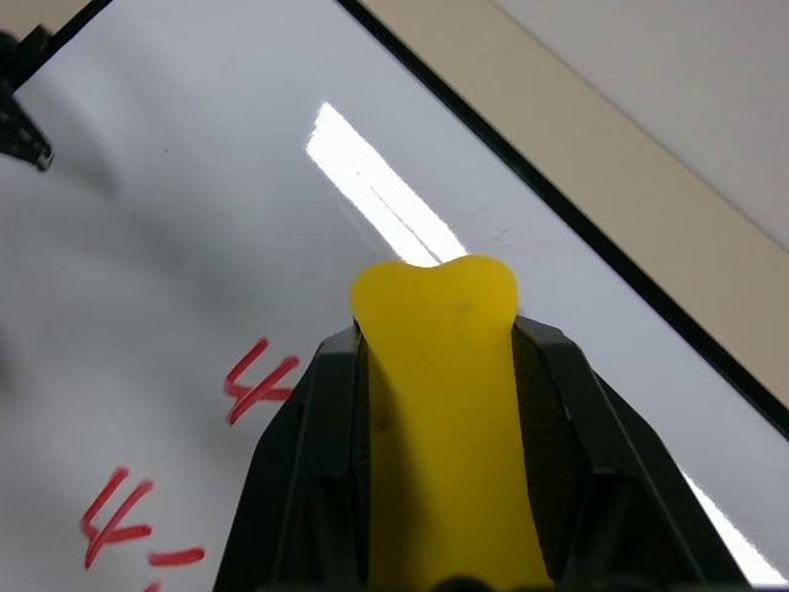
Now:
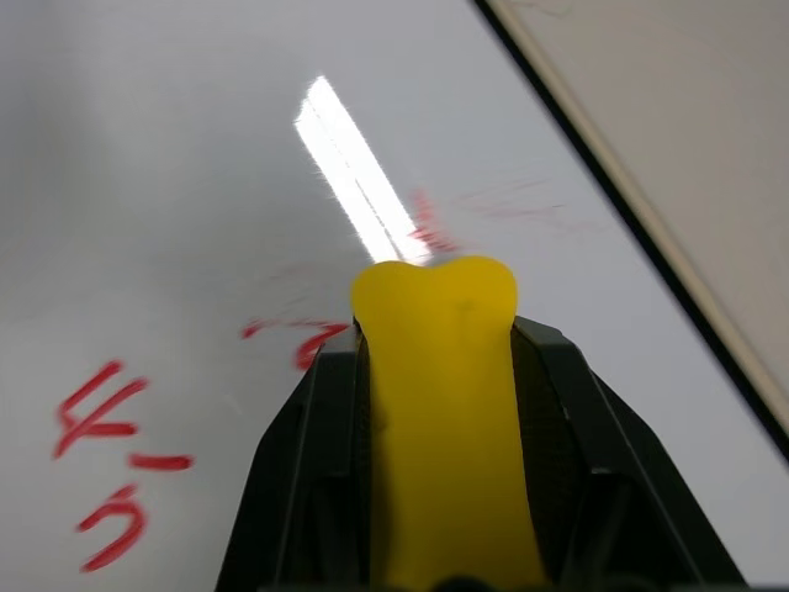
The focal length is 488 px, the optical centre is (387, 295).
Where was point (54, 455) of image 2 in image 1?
[85, 566]
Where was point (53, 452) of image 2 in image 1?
[84, 562]
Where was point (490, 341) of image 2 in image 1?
moved
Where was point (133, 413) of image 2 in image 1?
[144, 516]
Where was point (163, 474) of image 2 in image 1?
[181, 568]
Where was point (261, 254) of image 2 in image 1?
[232, 340]
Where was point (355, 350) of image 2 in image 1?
on the gripper
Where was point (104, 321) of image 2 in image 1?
[105, 432]
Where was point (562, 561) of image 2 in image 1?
on the gripper
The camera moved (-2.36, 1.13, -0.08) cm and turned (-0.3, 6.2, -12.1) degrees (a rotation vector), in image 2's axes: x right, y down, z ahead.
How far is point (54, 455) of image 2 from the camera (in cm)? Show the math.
Same point in image 1: (85, 566)
Lens distortion: small
With the camera's turn undone = (85, 566) rotated by (0.3, -6.2, 12.1) degrees = (-48, 505)
Parallax in x = -48 − 54 = -102 px
Pixels from centre = -48 − 387 = -435 px
Depth = (focal length × move right − pixels from centre × move ahead) ÷ parallax = (488 × (-2.36) − (-435) × (-0.08)) ÷ (-102) = (-1151.68 − 34.8) ÷ (-102) = -1186.48 ÷ (-102) = 11.6 cm
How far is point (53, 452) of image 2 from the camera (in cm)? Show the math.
Same point in image 1: (84, 562)
Lens distortion: small
With the camera's turn undone = (84, 562) rotated by (0.3, -6.2, 12.1) degrees = (-49, 500)
Parallax in x = -49 − 53 = -102 px
Pixels from centre = -49 − 387 = -436 px
Depth = (focal length × move right − pixels from centre × move ahead) ÷ parallax = (488 × (-2.36) − (-436) × (-0.08)) ÷ (-102) = (-1151.68 − 34.88) ÷ (-102) = -1186.56 ÷ (-102) = 11.6 cm
